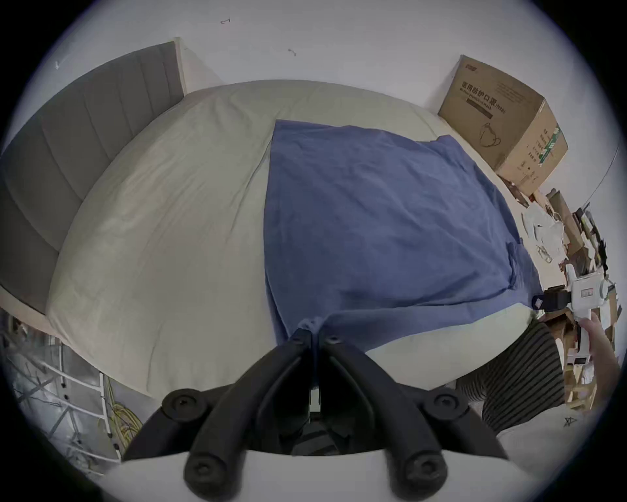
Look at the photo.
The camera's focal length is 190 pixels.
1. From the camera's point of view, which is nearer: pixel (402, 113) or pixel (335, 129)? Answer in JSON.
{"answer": "pixel (335, 129)"}
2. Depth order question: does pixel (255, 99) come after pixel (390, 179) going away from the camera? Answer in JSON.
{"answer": true}
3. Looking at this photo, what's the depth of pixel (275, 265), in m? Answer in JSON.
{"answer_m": 0.202}
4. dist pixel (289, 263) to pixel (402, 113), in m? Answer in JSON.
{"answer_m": 0.775}
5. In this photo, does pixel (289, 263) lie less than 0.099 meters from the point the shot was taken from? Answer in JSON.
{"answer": false}
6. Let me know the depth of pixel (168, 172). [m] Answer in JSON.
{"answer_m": 0.263}
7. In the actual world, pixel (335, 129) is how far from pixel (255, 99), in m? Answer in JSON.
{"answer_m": 0.352}
